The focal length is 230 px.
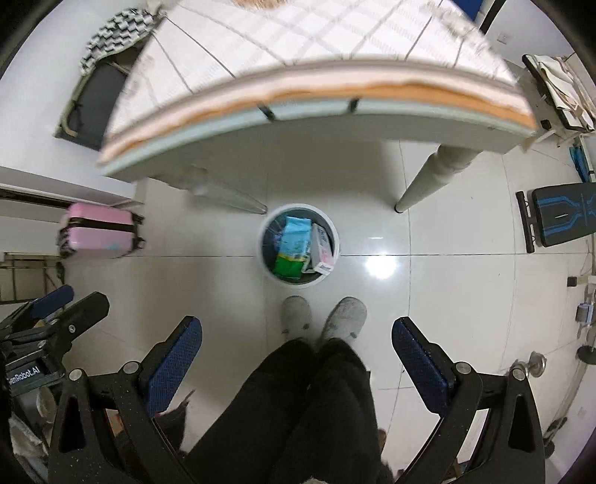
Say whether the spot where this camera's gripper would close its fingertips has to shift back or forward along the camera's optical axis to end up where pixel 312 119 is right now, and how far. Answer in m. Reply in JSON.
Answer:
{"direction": "forward", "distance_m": 0.084}

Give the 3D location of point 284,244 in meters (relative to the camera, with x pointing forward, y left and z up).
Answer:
(0.719, 0.037, 0.026)

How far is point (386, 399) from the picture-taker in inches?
32.89

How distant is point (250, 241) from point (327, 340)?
513mm

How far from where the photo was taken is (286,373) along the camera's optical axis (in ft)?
1.82

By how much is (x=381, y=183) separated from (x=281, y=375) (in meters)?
0.79

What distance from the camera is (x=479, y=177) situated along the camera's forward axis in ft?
2.50

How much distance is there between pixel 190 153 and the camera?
0.891 feet

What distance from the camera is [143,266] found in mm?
1109

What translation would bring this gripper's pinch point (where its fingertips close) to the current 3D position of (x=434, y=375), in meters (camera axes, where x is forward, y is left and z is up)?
(-0.065, -0.050, -0.008)

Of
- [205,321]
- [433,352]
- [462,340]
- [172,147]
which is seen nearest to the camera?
[433,352]

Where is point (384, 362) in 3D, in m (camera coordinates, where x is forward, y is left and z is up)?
(0.843, -0.373, -0.462)

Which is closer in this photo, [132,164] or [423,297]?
[132,164]

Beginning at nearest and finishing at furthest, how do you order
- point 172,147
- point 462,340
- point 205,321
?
point 172,147 < point 462,340 < point 205,321

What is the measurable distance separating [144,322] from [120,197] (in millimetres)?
736

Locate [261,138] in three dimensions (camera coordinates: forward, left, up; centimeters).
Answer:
(25.2, 4.2, 13.9)

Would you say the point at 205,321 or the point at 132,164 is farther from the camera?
the point at 205,321

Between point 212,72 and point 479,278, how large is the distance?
111.5cm

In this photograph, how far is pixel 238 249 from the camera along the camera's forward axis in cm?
98.0

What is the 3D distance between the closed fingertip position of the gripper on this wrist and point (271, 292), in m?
0.83

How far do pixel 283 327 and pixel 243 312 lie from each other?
0.19 meters

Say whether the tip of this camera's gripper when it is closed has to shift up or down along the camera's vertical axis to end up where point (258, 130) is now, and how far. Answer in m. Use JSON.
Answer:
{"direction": "up", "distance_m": 0.176}

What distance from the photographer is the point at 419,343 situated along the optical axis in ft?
0.27

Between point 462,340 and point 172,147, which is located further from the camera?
point 462,340

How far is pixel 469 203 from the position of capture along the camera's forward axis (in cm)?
77.7

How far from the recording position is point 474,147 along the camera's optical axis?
213mm

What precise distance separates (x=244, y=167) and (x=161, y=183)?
0.53 metres
